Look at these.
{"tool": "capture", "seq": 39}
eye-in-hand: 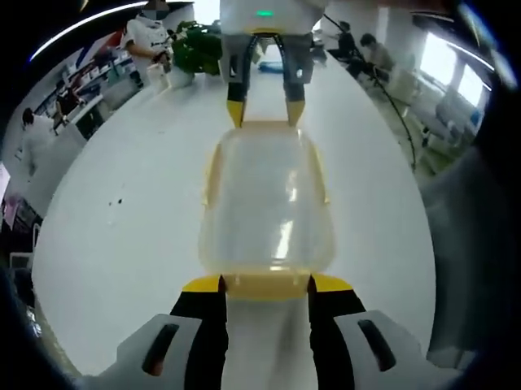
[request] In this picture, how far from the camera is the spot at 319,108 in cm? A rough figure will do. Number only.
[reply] 40
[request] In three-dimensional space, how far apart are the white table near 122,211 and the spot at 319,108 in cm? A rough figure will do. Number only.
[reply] 51
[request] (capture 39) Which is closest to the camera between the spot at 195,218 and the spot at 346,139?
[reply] spot at 195,218
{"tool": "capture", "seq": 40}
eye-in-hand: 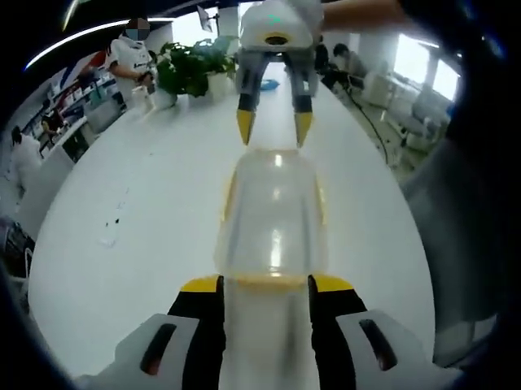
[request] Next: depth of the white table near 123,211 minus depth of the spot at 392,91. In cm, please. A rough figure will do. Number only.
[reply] -180
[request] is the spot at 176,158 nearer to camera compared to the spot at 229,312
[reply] no
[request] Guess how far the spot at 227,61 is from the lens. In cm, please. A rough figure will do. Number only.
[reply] 51
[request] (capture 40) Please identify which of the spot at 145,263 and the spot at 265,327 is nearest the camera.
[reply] spot at 265,327
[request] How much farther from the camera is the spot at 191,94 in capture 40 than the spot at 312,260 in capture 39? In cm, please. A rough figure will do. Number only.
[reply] 34
